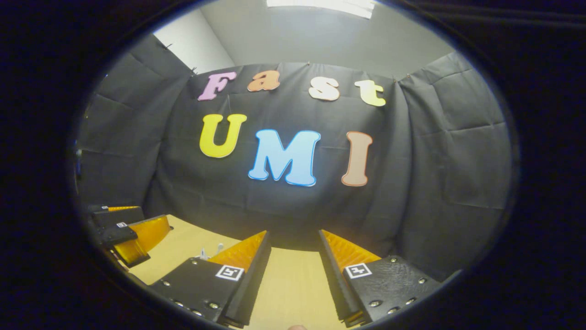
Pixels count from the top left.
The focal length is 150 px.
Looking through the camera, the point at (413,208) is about 56.4 cm away.
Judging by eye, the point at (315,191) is 67.4 cm from the camera.
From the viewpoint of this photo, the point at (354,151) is 68.5 cm away.
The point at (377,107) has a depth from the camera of 73.9 cm.
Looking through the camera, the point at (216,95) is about 79.6 cm away.
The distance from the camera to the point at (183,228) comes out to 51.1 cm.
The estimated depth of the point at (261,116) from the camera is 75.2 cm.
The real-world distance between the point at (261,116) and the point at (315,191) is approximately 54.0 cm.
